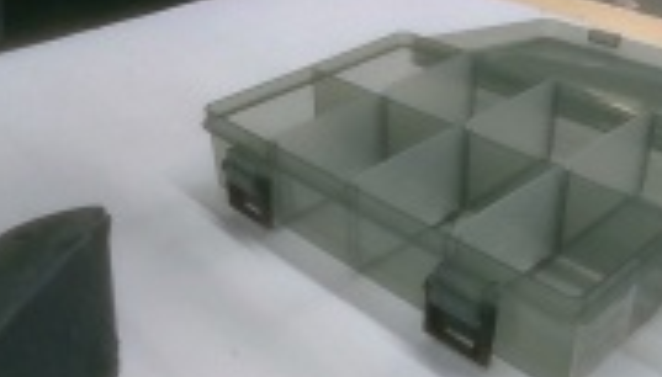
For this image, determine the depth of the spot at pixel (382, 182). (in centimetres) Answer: Depth: 30.1 cm.
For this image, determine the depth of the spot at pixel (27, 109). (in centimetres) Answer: Depth: 44.7 cm.
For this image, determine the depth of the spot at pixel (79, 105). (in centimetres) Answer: Depth: 45.1 cm.
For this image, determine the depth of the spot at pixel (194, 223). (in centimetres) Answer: Depth: 34.5 cm.
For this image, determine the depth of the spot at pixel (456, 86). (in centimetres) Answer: Depth: 39.2 cm.
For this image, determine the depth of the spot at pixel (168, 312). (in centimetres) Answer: Depth: 29.7 cm.
